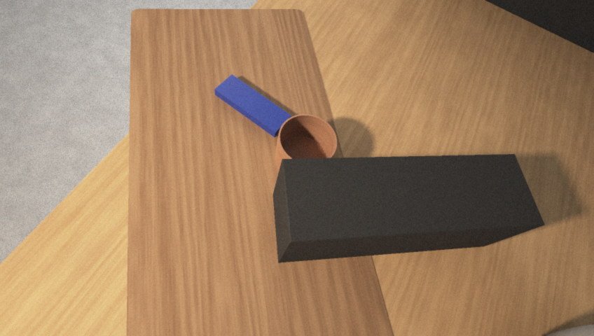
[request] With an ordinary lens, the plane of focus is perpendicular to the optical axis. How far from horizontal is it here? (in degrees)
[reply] 28°.
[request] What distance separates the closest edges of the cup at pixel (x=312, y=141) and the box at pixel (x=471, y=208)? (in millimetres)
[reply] 12 millimeters.
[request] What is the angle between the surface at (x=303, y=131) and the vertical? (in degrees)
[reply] 2°.
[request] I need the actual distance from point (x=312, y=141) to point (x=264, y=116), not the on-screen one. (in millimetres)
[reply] 66 millimeters.
